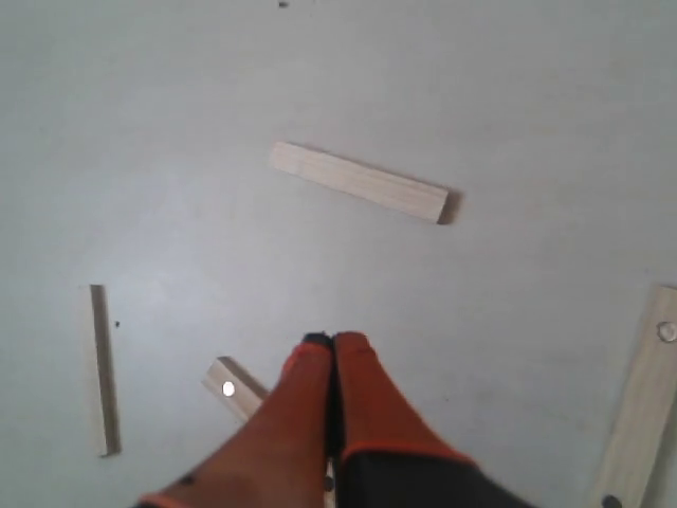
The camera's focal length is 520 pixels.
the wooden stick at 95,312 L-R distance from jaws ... 164 mm to the left
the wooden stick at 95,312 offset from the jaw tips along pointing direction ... 222 mm
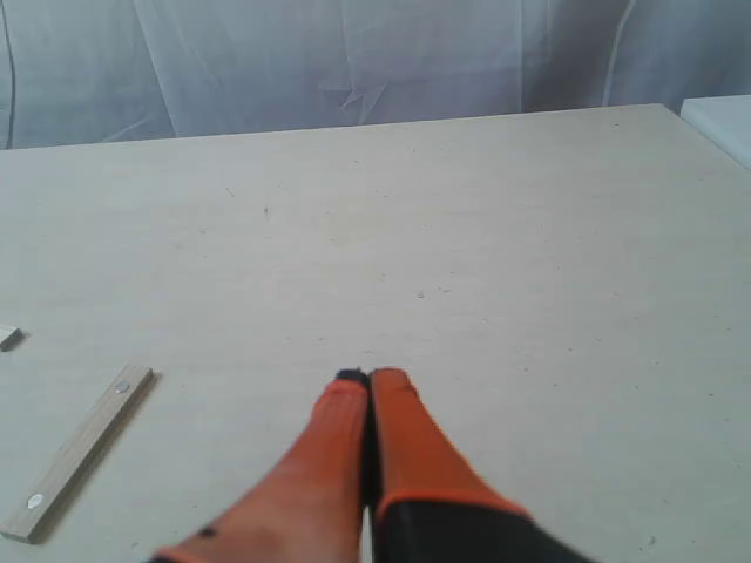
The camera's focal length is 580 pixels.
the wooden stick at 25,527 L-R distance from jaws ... 171 mm to the left
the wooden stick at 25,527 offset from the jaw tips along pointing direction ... 124 mm
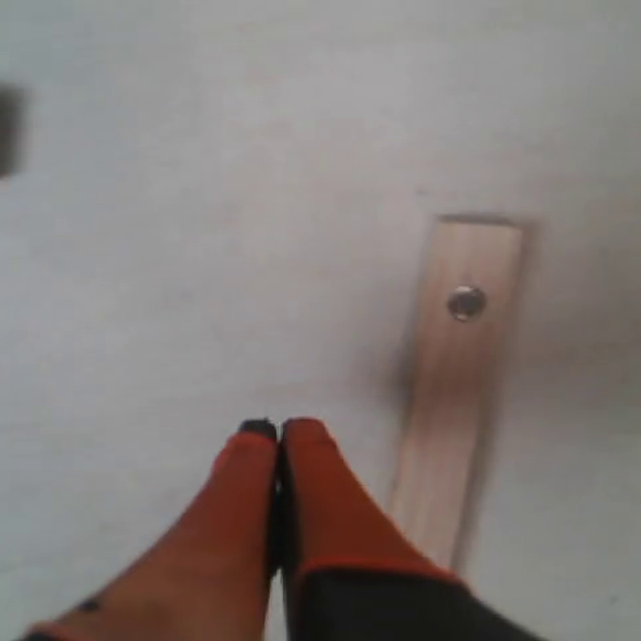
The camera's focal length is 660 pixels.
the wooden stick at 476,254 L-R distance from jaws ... 45 mm to the right
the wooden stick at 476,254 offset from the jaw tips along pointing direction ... 44 mm
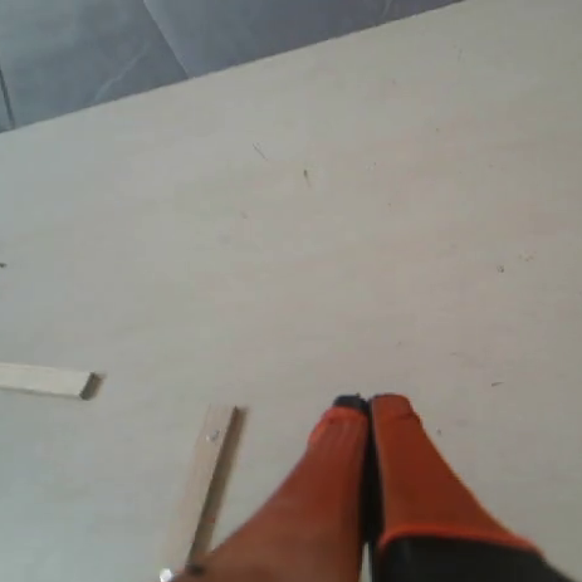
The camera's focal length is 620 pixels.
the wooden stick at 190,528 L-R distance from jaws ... 98 mm to the left
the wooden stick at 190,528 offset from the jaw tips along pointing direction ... 172 mm
